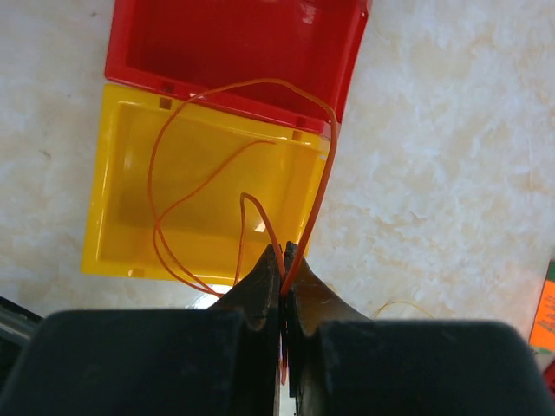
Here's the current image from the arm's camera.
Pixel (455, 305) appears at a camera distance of 44.7 centimetres.
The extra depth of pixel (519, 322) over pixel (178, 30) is 23.9 centimetres.
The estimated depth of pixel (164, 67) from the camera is 26.4 centimetres.
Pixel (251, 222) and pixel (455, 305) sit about 31.3 centimetres from each other.
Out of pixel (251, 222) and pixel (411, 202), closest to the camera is pixel (251, 222).
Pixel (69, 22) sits 24.2 centimetres from the camera.
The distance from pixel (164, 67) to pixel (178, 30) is 3.0 centimetres.
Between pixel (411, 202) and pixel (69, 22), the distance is 35.3 centimetres.
